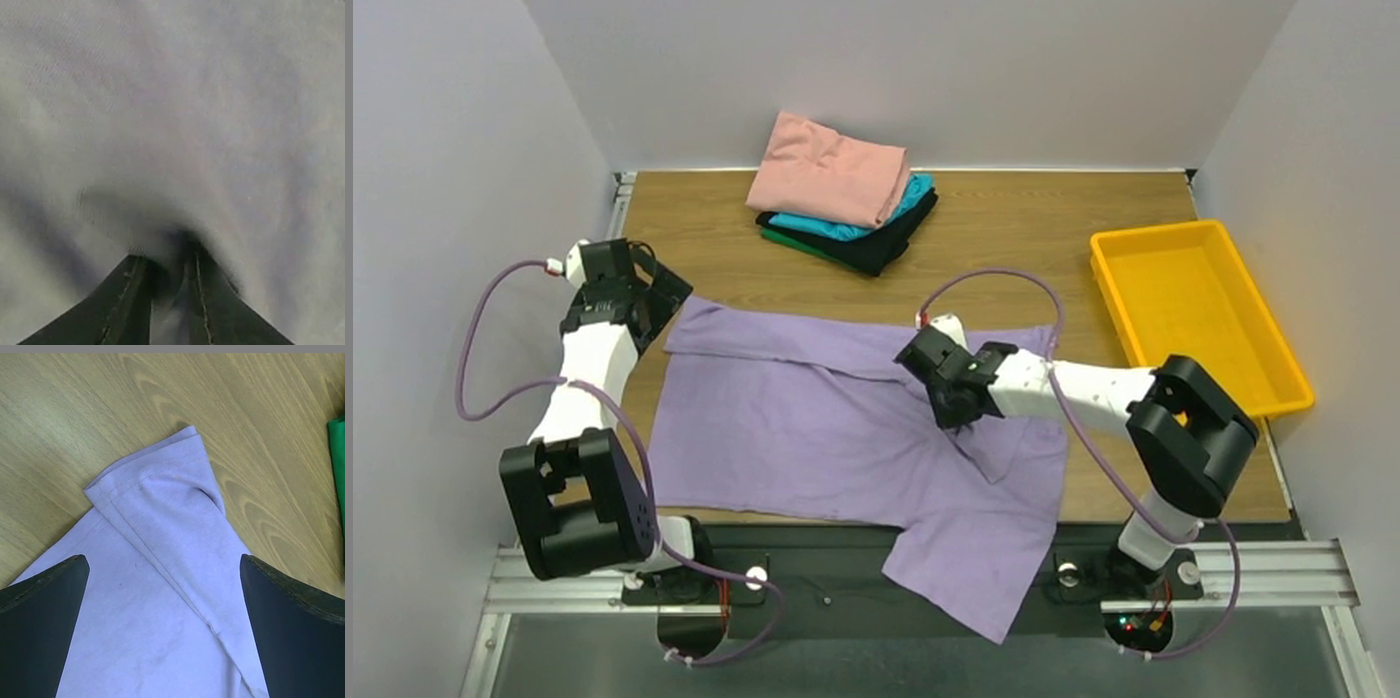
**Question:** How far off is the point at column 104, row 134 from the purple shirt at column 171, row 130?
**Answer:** 0.7 inches

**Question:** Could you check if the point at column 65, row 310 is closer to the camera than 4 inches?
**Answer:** no

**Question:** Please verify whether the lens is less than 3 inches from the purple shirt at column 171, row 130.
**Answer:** no

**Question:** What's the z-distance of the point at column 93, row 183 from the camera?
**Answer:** 6.0 inches

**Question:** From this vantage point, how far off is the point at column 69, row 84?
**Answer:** 5.6 inches

